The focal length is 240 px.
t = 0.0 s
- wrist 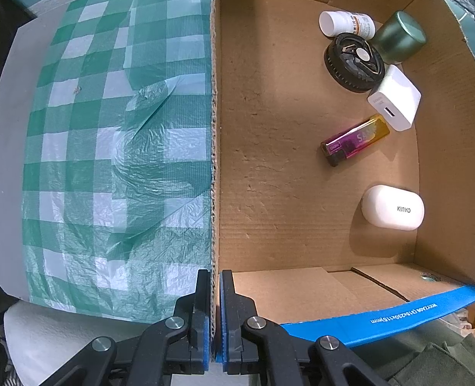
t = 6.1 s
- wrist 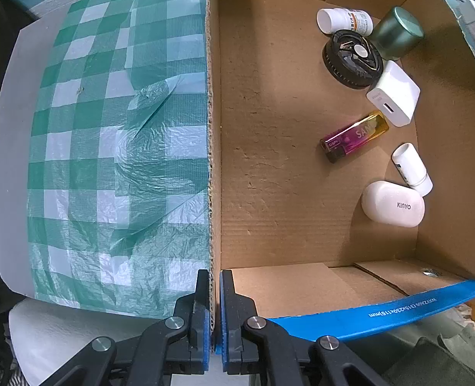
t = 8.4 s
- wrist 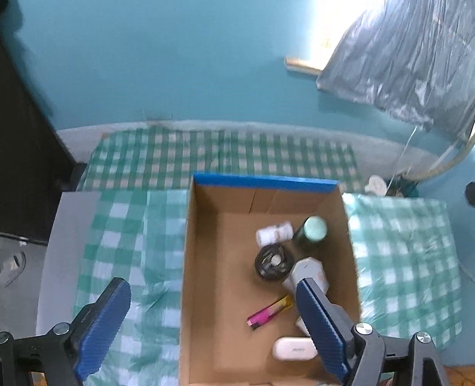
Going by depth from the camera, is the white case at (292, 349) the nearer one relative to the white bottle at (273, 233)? yes
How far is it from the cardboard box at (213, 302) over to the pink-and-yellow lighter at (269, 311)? 9.0cm or so.
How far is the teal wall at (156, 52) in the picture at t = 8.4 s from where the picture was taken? Its depth is about 65.2cm.
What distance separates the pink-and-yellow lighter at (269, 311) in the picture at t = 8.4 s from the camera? Depth: 33.3cm.
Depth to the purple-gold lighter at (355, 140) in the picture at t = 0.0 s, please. Maybe 18.9cm.
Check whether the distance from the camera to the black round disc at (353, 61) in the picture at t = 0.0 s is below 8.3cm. no
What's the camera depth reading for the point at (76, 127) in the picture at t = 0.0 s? Depth: 18.1cm.
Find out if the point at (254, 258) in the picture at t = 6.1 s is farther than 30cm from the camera no
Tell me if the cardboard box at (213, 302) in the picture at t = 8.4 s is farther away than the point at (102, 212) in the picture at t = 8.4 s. no
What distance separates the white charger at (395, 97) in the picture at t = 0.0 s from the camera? 17.5cm, roughly.
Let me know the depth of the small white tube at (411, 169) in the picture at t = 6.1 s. I'd say 18.2cm.
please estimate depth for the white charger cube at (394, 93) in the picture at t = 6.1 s I'd say 17.4cm.
